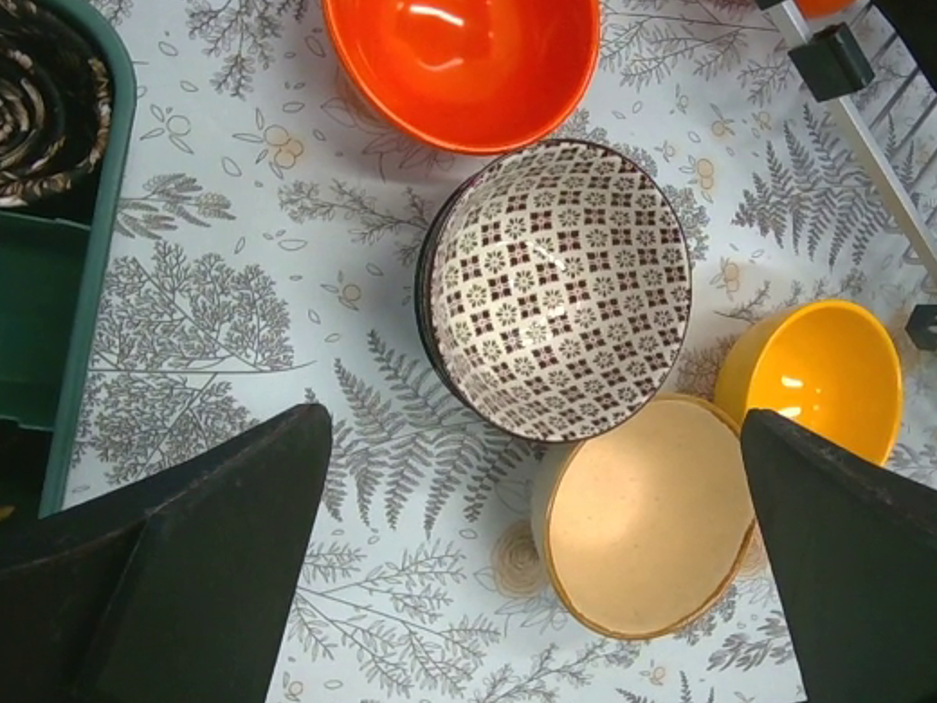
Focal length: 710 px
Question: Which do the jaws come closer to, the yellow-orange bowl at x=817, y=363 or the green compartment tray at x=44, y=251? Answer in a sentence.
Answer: Of the two candidates, the yellow-orange bowl at x=817, y=363 and the green compartment tray, the one nearest the TCP is the green compartment tray.

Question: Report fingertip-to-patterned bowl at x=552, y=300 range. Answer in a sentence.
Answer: Distance from the claw tips to the patterned bowl at x=552, y=300 is estimated at 178 millimetres.

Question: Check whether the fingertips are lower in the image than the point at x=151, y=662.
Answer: No.

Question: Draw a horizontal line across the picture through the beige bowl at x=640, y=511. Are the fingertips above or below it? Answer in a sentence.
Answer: The fingertips appear above the beige bowl at x=640, y=511 in the picture.

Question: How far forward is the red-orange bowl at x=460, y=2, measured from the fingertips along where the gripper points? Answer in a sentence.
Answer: The approach-axis offset between the TCP and the red-orange bowl at x=460, y=2 is 212 millimetres.

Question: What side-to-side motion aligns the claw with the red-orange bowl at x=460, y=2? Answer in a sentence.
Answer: The side-to-side move that centers the gripper on the red-orange bowl at x=460, y=2 is 33 millimetres to the left.

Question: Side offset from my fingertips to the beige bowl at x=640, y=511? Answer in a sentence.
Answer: Lining my fingers up with the beige bowl at x=640, y=511 takes a sideways move of 53 millimetres to the right.

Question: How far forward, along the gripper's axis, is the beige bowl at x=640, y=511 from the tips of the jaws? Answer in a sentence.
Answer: Depth-wise, along the approach, the beige bowl at x=640, y=511 lies in front of the fingers by 85 millimetres.

